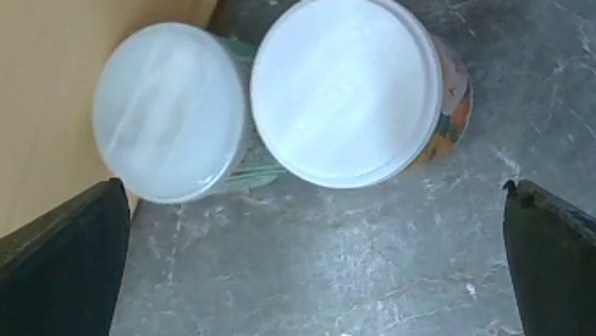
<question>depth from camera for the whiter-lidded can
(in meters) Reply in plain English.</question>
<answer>Depth: 0.225 metres.</answer>
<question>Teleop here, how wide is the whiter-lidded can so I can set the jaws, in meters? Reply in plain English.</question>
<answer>The whiter-lidded can: about 0.066 metres.</answer>
